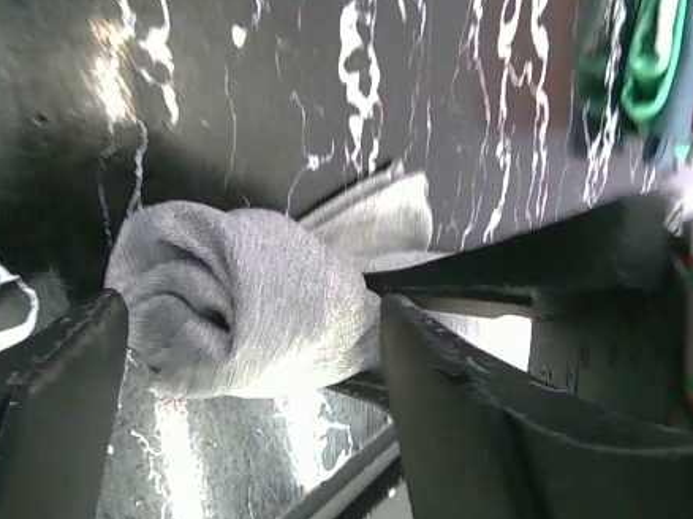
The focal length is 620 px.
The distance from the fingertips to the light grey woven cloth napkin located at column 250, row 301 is 1.6 cm.
